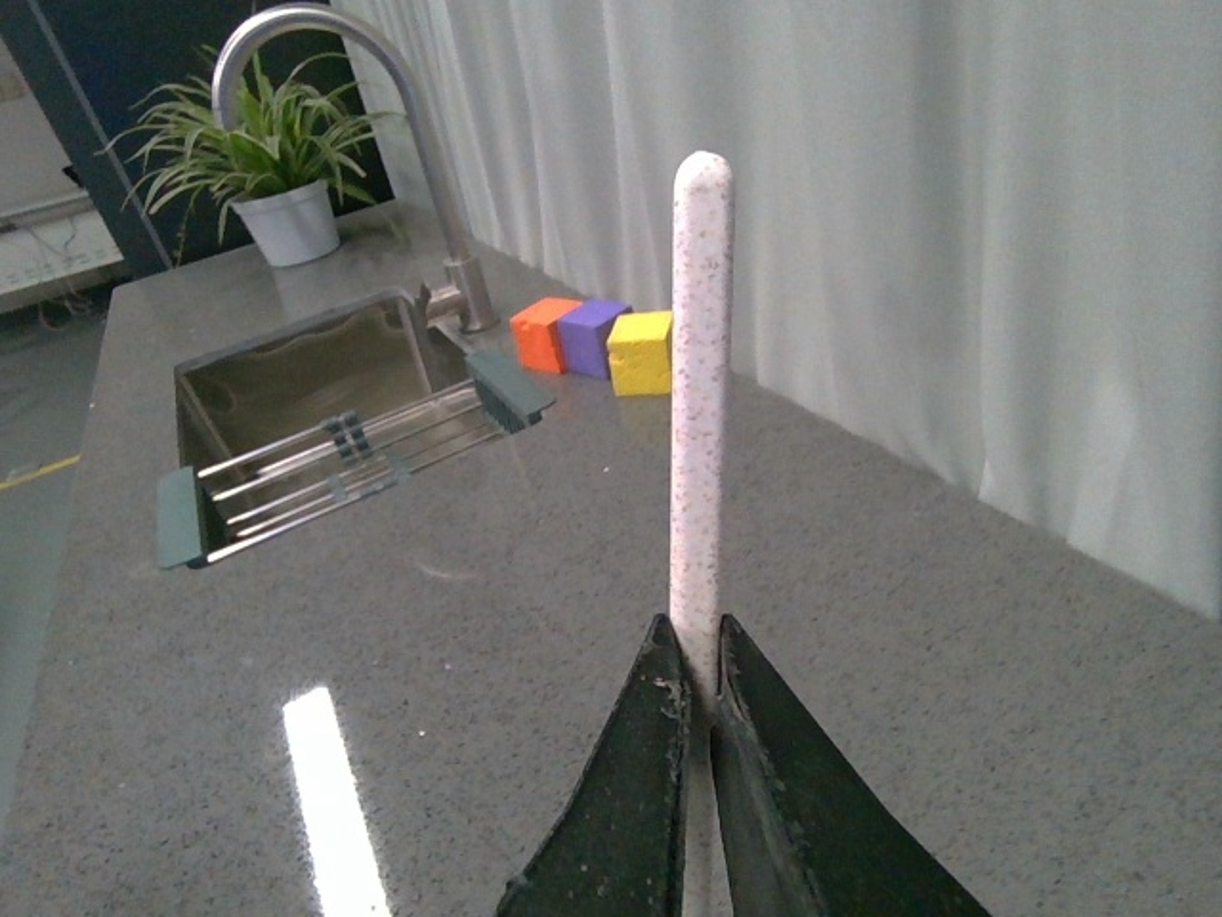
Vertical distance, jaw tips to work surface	0.286m.
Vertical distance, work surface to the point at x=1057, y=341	0.131m.
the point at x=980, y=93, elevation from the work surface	0.269m.
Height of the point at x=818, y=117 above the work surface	0.250m.
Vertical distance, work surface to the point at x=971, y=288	0.152m.
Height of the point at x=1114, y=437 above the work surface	0.080m.
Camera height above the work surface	0.361m.
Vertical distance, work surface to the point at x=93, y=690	0.000m.
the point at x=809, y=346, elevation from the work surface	0.064m.
